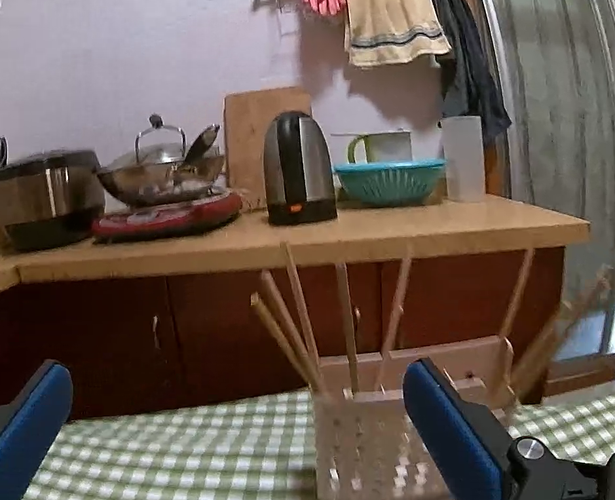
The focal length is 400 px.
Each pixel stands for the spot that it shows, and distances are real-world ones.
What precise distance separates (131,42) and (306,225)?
89.7 cm

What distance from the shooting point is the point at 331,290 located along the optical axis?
0.67 meters

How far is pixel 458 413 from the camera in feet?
0.29

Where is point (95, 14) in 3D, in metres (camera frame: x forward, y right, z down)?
(1.087, -0.697, -0.831)

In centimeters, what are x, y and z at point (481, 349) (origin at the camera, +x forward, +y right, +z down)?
(34.2, 16.4, 9.0)

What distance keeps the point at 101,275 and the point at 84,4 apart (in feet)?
3.57

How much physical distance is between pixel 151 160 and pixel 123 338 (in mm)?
374

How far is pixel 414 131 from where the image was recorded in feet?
3.74

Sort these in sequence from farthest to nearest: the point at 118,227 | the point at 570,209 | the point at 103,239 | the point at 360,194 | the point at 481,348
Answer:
the point at 570,209 > the point at 360,194 > the point at 103,239 > the point at 118,227 > the point at 481,348

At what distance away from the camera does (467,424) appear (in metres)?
0.08

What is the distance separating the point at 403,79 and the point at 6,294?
1.18m

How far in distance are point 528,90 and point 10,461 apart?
5.634ft

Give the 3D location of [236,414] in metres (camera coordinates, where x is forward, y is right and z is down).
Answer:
(0.524, -0.094, 0.229)

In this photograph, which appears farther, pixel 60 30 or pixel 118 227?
pixel 60 30

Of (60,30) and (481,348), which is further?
(60,30)

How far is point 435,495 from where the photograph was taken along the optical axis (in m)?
0.31

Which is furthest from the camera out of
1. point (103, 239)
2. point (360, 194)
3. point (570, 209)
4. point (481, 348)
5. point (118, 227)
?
point (570, 209)

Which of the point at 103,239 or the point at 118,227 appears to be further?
the point at 103,239

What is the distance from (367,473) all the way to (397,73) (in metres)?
1.09

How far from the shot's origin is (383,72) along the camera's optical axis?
1.11 meters

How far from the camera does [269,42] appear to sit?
1.10 m

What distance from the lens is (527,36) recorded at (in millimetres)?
1279

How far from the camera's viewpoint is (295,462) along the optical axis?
1.326 ft
